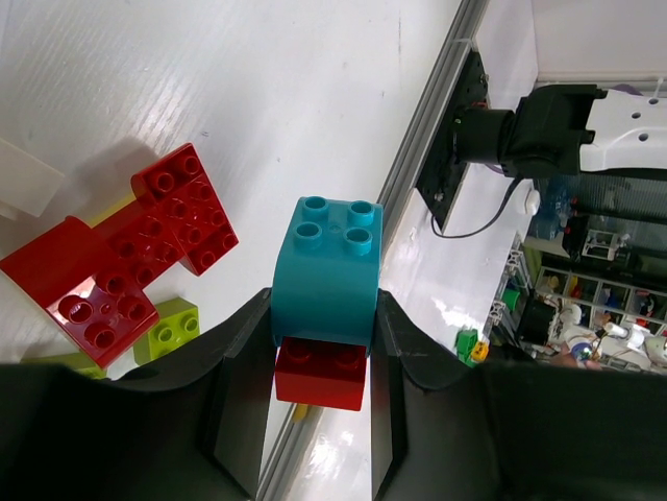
The camera sees the point at <417, 280> at a depth of 20.2in.
From the camera's viewpoint, the farther of the point at <541, 15> and the point at <619, 303> is the point at <619, 303>.
The picture puts the point at <203, 161> at a depth of 9.4in.
